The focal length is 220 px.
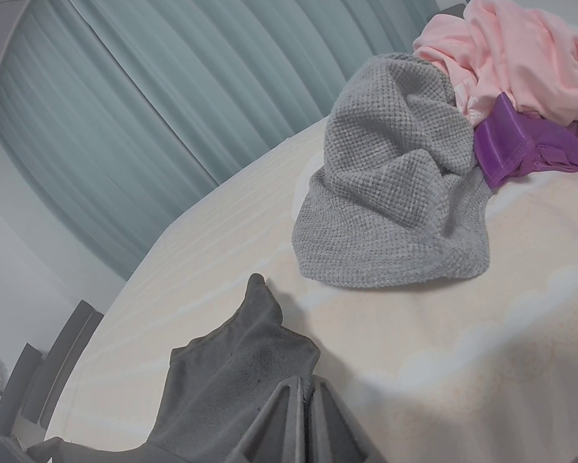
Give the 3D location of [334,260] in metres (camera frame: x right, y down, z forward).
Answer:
(0.029, 0.018, 0.135)

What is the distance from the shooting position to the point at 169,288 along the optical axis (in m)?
0.37

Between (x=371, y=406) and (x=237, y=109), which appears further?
(x=237, y=109)

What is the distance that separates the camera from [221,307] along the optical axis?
21.4 centimetres

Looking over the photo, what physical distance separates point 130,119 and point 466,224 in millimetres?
1741

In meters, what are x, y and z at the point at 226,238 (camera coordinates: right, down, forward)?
(-0.109, 0.011, 0.373)

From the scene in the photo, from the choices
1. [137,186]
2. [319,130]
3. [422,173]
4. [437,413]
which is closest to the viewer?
[437,413]

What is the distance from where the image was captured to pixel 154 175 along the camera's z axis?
1407mm

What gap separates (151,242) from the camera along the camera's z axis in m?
1.75

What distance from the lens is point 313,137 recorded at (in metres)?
0.62

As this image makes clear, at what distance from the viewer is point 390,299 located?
116 millimetres

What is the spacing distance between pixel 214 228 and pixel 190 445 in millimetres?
413

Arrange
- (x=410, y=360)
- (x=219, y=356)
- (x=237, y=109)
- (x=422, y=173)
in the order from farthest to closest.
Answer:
(x=237, y=109), (x=219, y=356), (x=422, y=173), (x=410, y=360)

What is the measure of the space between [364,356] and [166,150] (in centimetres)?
159.4

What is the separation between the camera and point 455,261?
0.09 m

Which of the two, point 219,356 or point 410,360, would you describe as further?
point 219,356

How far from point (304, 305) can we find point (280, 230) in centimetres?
13.0

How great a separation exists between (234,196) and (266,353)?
562 millimetres

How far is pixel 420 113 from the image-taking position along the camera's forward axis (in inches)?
4.69

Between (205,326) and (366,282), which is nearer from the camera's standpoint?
(366,282)

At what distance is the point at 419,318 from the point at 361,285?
37 mm

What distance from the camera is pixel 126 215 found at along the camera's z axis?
160.6 cm

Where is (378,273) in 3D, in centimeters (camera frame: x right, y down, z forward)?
(4.8, 2.2, 10.9)
